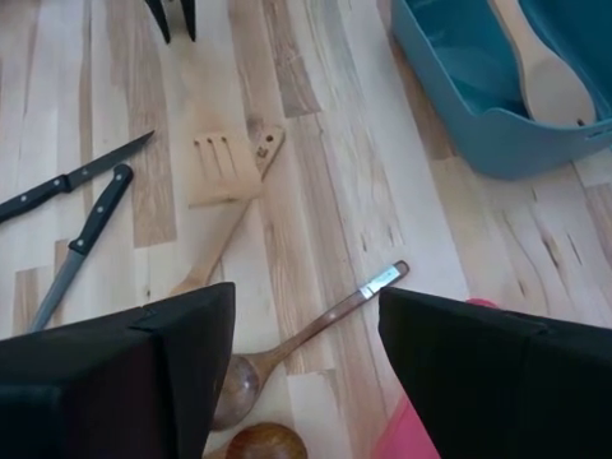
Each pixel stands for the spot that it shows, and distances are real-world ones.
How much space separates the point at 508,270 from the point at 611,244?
0.311 ft

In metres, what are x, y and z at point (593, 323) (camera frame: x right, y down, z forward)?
(0.245, 0.080, 0.372)

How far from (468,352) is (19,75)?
61.2cm

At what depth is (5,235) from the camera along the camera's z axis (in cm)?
42.3

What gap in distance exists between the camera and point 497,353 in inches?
2.74

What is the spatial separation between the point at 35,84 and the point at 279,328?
428 mm

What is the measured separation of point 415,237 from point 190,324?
354mm

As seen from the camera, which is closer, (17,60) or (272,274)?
(272,274)

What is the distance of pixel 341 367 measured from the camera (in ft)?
1.207

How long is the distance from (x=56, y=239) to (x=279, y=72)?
306 mm

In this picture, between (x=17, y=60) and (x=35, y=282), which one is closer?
(x=35, y=282)

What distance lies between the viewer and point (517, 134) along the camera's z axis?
1.061 ft

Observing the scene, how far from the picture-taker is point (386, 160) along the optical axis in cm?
43.0

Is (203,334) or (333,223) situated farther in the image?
(333,223)

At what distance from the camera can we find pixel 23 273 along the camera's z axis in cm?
40.8

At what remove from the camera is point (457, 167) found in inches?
16.70

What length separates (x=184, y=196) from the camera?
42.7 centimetres

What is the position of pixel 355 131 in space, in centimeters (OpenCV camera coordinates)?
(5.1, -10.3, 44.3)

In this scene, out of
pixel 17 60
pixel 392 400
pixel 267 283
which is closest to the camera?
pixel 392 400

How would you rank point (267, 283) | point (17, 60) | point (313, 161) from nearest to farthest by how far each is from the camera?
point (267, 283) → point (313, 161) → point (17, 60)

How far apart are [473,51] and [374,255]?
26.1cm

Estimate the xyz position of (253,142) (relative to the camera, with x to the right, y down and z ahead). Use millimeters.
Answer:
(-58, -94, 444)

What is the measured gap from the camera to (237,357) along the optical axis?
364 millimetres
